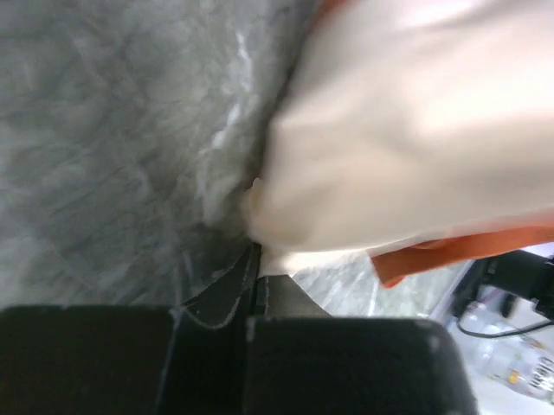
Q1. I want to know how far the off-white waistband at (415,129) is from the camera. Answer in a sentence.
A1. The off-white waistband at (415,129) sits about 0.140 m away.

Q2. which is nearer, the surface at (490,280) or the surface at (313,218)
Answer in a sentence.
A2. The surface at (313,218) is closer.

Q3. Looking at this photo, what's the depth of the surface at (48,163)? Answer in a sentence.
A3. I'd say 0.090 m.

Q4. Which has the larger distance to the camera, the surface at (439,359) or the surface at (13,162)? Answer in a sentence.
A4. The more distant is the surface at (13,162).

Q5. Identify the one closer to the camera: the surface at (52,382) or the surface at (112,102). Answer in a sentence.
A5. The closer one is the surface at (52,382).

